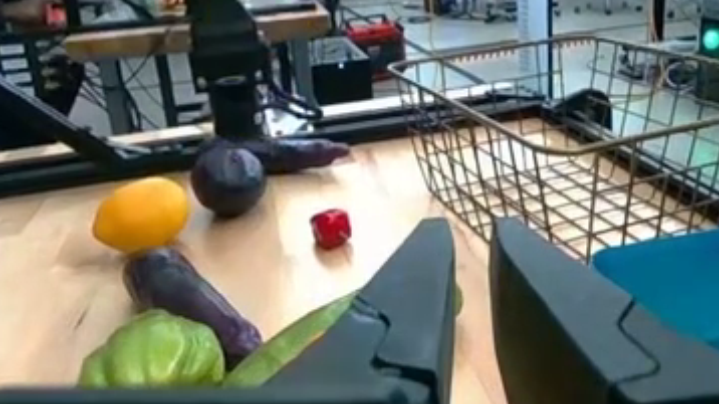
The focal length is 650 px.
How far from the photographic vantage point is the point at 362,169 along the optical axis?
66.0cm

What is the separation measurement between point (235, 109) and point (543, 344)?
2.178 feet

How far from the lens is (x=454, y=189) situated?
0.584 metres

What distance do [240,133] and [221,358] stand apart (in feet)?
1.323

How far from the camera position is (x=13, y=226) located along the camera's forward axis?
61.1cm

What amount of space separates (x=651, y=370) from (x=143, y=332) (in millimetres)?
306

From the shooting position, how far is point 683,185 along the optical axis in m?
0.538

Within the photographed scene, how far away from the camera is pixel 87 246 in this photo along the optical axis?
0.554 metres

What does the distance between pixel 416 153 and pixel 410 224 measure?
159mm

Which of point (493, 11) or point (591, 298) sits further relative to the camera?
point (493, 11)

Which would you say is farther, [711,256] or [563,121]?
[563,121]

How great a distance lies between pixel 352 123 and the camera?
2.505ft

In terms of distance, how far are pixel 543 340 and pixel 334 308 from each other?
29.7cm

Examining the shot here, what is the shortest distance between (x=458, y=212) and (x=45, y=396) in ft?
1.693

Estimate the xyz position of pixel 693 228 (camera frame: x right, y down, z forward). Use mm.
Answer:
(252, 20, 477)

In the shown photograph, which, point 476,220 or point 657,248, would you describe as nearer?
point 657,248

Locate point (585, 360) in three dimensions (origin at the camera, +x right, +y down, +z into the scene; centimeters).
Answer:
(2.3, 1.6, 6.5)

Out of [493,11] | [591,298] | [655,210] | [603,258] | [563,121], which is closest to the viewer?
[591,298]

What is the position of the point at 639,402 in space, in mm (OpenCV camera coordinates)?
(24, 17, 55)

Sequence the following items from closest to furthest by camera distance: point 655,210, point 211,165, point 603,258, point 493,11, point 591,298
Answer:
1. point 591,298
2. point 603,258
3. point 655,210
4. point 211,165
5. point 493,11

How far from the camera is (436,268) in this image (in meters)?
0.086

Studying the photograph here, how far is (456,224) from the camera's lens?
20.76 inches

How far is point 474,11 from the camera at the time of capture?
4.853m
